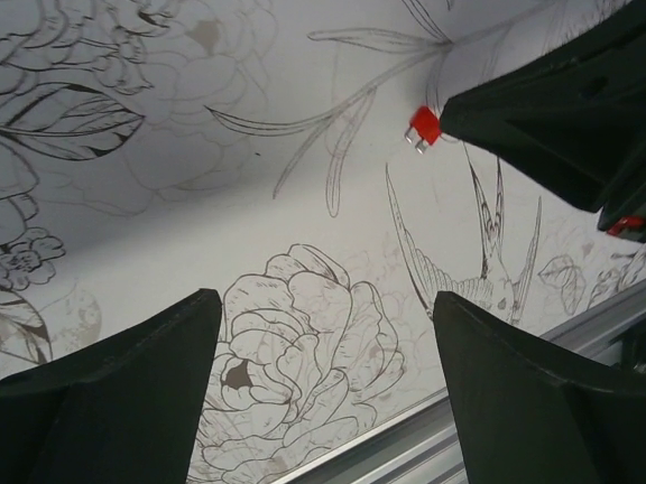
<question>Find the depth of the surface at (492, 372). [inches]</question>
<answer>3.7 in</answer>
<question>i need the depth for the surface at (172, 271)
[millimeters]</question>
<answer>190 mm</answer>
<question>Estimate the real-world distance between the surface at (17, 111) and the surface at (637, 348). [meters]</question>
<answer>0.482 m</answer>
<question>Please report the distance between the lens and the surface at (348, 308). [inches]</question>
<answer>9.4 in</answer>
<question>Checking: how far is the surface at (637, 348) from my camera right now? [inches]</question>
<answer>15.4 in</answer>
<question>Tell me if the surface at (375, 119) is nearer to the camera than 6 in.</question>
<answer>Nope</answer>
